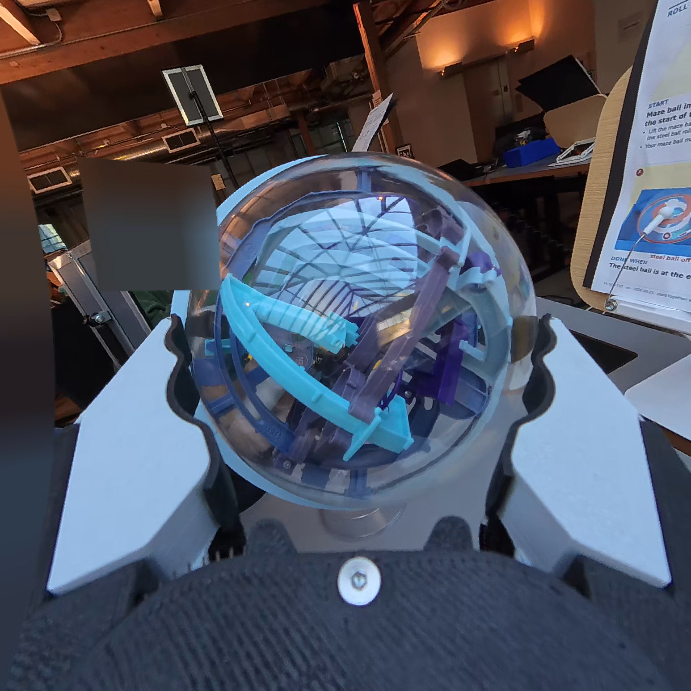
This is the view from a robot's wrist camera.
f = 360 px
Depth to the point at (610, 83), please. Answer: 3.912 m.
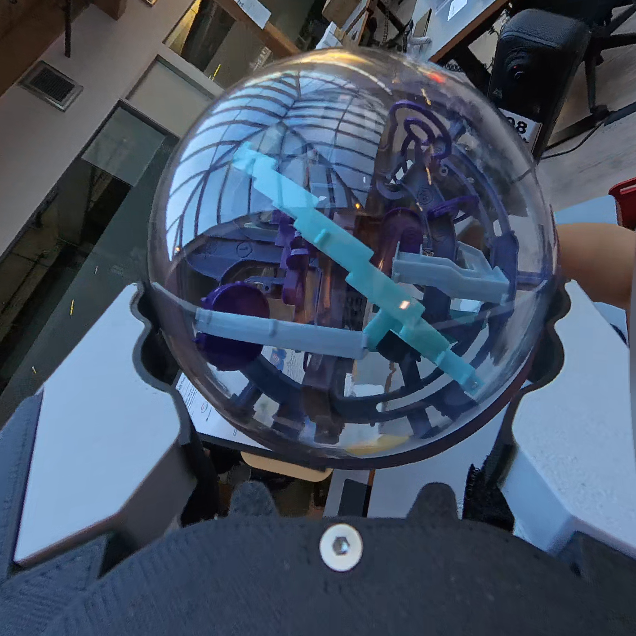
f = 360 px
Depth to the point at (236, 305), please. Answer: 0.112 m.
